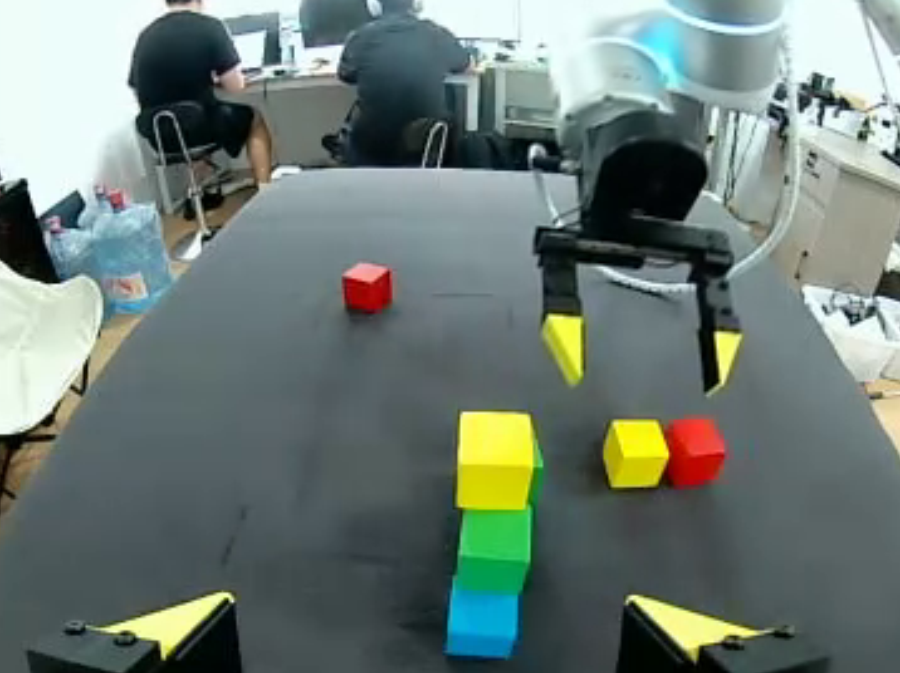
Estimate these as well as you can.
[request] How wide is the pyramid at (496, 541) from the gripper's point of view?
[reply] Approx. 0.031 meters.
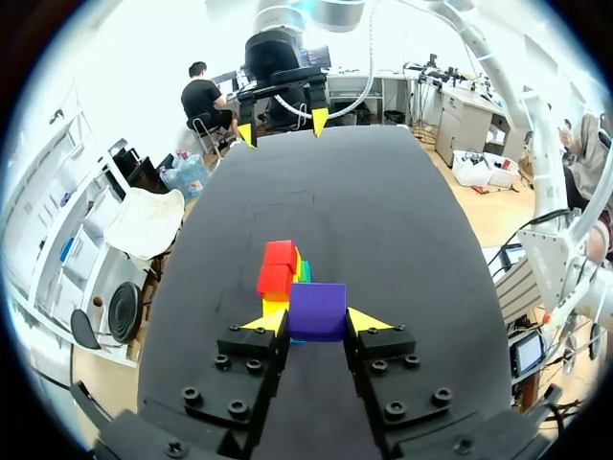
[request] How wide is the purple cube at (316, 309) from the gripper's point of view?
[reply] Approx. 0.031 meters.
